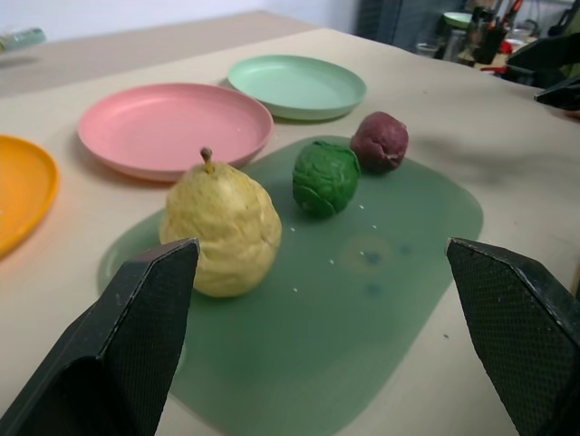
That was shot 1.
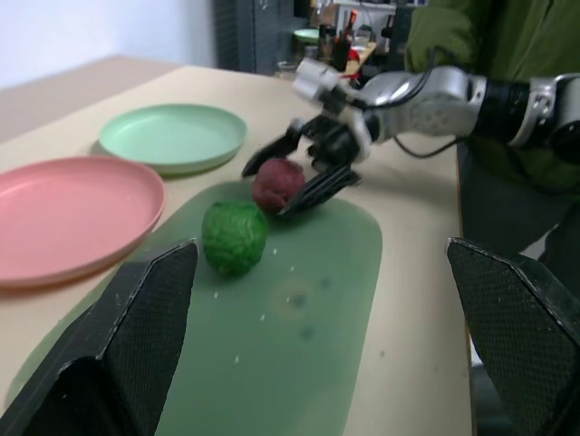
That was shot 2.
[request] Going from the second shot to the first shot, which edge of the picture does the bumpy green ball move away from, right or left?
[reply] left
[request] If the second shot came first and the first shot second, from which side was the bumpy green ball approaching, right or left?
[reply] left
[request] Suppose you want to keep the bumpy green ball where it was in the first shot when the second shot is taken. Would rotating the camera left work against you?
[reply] no
